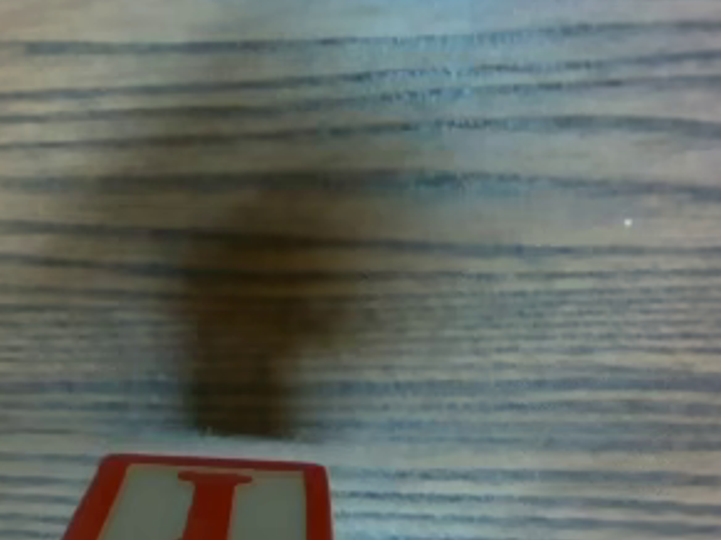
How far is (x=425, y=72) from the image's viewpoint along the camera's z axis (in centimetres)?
13.1

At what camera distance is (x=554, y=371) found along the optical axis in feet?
0.456

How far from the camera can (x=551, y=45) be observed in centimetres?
13.2

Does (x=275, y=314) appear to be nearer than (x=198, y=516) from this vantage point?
No

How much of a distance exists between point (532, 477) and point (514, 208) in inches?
1.78

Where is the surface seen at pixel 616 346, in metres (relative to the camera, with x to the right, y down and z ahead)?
(0.040, 0.013, 0.139)

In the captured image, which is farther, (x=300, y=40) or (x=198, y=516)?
(x=300, y=40)

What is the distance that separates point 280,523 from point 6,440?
69mm

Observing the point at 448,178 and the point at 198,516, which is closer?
the point at 198,516

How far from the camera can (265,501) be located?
0.097 metres

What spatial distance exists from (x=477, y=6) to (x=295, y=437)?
2.95 inches

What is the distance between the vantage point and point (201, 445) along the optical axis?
0.137 m

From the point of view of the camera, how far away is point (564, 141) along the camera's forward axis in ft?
0.440

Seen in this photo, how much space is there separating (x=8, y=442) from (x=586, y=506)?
101mm

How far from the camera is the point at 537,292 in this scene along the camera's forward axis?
13.7cm

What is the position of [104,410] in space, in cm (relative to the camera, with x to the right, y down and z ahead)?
(-4.5, 2.5, 13.5)

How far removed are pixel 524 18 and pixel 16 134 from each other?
83mm

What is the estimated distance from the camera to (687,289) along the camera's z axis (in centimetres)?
13.9

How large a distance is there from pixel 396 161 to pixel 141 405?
0.195 ft

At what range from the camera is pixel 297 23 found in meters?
0.129

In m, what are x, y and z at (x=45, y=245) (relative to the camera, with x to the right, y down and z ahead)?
(-0.054, -0.004, 0.131)
